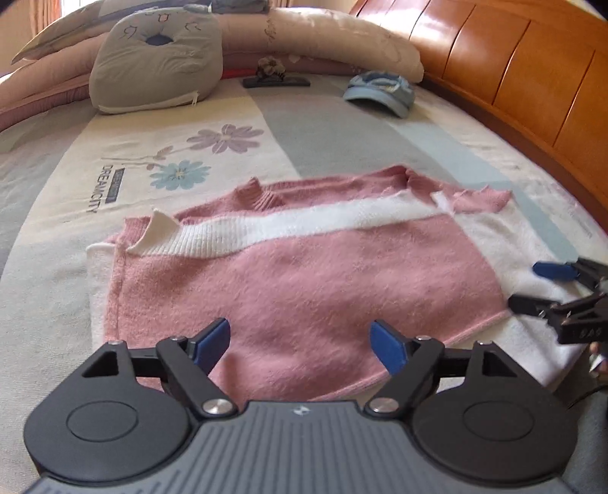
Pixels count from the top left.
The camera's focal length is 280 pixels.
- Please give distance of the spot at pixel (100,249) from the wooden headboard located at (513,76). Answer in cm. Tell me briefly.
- About 107.2 centimeters apart.
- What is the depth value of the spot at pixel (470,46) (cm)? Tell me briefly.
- Close to 67.4 centimeters.
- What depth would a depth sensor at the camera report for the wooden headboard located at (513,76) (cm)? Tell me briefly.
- Close to 56.5 centimeters.
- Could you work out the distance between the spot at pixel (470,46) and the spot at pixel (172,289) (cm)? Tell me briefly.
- It comes to 115.9 centimeters.
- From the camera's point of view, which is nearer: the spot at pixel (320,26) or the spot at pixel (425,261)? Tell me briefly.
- the spot at pixel (425,261)
